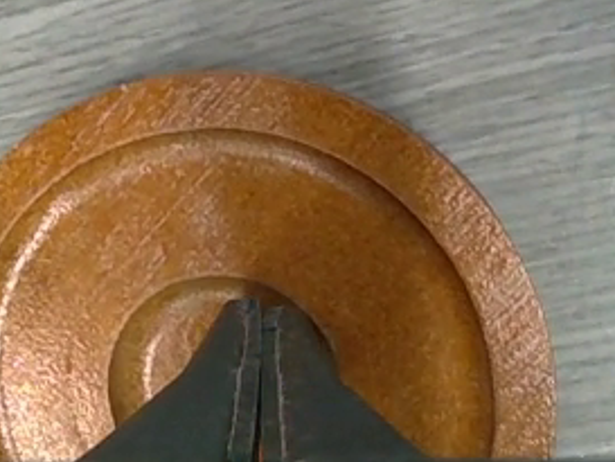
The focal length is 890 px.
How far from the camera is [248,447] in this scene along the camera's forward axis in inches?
3.45

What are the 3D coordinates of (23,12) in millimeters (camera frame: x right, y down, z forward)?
(-50, -39, 154)

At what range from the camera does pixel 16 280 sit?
0.152m

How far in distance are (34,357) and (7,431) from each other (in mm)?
15

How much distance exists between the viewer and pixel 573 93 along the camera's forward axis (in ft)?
0.470

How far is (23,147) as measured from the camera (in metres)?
0.145

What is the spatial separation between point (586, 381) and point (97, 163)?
3.52 inches

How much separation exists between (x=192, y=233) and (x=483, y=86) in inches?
2.11

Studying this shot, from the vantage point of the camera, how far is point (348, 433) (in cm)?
8.9

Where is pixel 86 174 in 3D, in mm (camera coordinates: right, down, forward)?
(-37, -9, 147)

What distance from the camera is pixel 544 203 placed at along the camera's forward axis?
0.481 feet

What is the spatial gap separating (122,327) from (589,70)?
89mm

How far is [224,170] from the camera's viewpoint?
145 mm

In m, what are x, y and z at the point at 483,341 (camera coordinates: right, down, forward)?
(0.028, 0.018, 0.144)

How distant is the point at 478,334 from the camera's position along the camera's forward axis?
0.144 m

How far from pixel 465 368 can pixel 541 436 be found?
1.6 cm

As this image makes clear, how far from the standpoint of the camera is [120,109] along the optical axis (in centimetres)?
14.2
